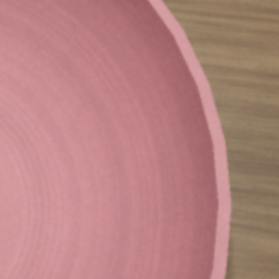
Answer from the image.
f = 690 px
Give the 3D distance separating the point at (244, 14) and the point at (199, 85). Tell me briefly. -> Somewhere around 7.5 cm.
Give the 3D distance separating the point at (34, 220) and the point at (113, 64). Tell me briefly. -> Somewhere around 5.4 cm.
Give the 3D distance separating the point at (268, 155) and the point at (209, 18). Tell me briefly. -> Somewhere around 5.1 cm.
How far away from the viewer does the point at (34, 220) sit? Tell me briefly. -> It's 21.2 cm away.
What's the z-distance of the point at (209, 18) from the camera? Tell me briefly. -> About 23.9 cm.
